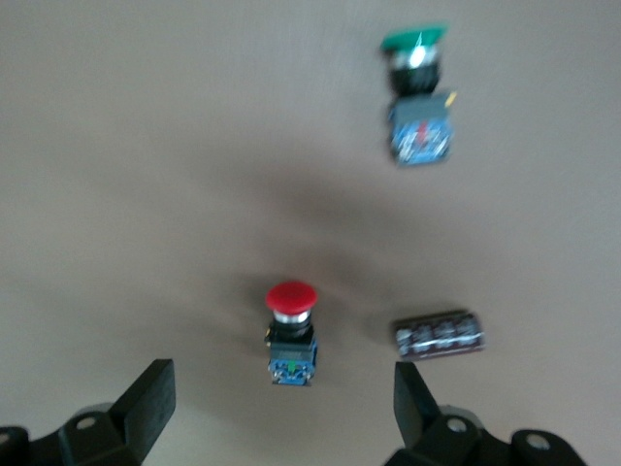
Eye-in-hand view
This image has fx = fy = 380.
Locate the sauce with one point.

I can't find the sauce in this picture.

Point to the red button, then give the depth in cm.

(292, 333), 28 centimeters

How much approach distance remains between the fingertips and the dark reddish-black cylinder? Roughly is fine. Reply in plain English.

The approach depth from the fingertips to the dark reddish-black cylinder is about 11 centimeters.

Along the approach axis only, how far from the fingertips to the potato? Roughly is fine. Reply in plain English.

I don't see any potato in this image.

